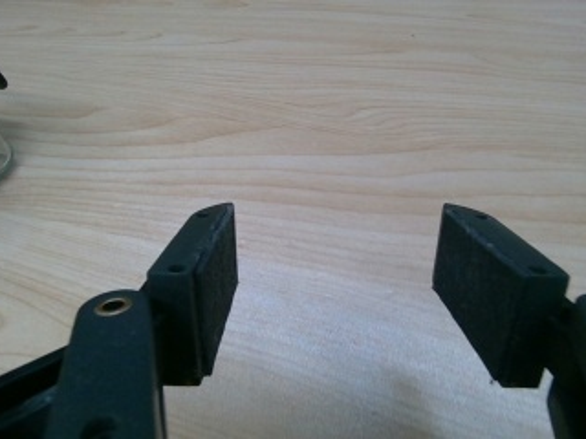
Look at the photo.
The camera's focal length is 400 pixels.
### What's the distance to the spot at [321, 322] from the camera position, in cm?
Approximately 14.0cm.

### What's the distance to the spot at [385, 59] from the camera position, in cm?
Approximately 25.5cm.

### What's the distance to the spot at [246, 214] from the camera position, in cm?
Approximately 17.4cm.

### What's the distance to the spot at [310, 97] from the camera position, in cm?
Approximately 23.1cm.

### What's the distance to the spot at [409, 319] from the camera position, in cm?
Approximately 13.8cm.

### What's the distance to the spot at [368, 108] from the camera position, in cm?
Approximately 22.1cm.

